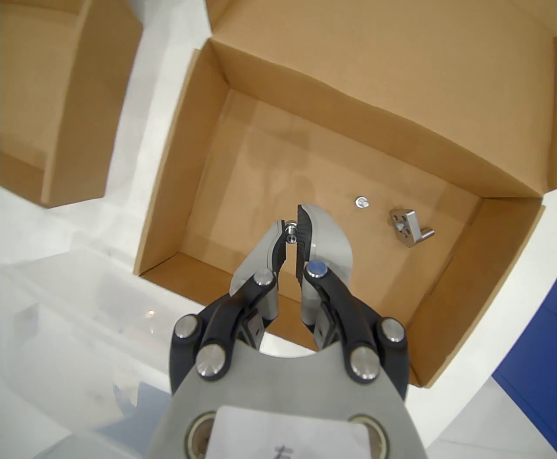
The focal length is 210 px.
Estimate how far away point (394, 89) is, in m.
0.158
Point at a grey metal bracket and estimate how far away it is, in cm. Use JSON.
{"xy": [409, 227], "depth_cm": 21.2}
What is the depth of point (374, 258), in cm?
24.6
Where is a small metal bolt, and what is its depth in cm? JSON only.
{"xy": [290, 233], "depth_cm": 12.5}
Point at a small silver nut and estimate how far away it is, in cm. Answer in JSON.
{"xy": [361, 203], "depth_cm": 23.2}
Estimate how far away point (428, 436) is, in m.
0.304
